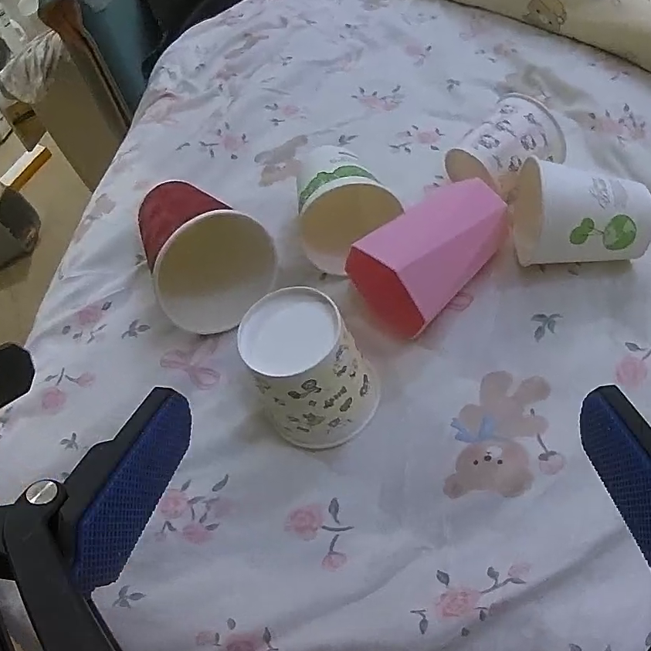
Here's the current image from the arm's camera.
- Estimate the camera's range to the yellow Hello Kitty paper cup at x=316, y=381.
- It's 217 millimetres away.
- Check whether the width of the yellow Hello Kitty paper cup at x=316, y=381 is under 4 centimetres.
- no
